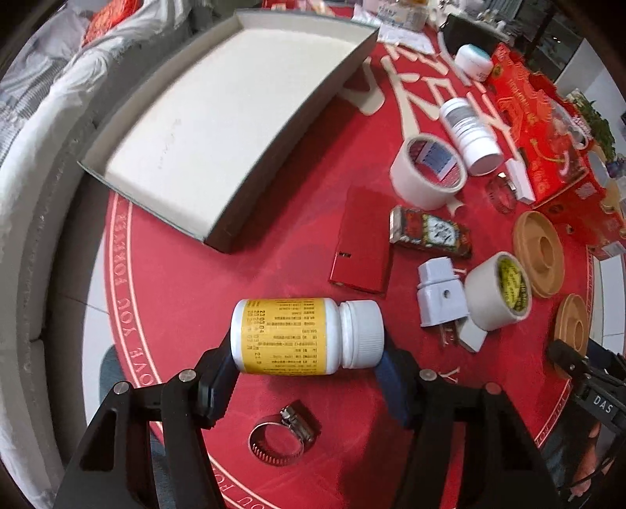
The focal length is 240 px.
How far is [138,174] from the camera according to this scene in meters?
0.160

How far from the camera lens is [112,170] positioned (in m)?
0.165

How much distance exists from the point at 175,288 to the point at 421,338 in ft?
0.540

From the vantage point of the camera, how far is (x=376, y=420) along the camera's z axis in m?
0.125

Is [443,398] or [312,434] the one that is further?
[312,434]

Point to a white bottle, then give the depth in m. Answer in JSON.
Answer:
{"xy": [305, 336], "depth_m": 0.086}

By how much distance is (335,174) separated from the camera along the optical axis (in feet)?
0.534

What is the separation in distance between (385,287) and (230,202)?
0.104 metres

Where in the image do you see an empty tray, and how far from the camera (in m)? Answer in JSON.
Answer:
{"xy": [219, 125], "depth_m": 0.164}

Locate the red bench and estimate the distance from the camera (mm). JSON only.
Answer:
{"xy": [187, 282], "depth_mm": 145}

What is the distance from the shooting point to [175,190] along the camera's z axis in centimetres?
15.4

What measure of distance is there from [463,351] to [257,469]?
162 millimetres

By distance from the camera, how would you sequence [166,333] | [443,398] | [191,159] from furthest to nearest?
[191,159]
[166,333]
[443,398]

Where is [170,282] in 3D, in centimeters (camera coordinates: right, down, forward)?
(-9.3, 1.1, 14.5)

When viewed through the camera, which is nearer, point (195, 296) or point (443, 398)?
point (443, 398)

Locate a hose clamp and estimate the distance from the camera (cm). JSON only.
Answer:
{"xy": [279, 437], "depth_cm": 12.3}

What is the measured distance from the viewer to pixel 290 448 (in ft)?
0.397

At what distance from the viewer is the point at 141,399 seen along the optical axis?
61 millimetres

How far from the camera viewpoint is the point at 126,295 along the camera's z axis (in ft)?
0.467

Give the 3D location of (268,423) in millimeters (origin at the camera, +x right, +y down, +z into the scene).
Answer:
(-23, 92, 118)

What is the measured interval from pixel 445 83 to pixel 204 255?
34.1 centimetres
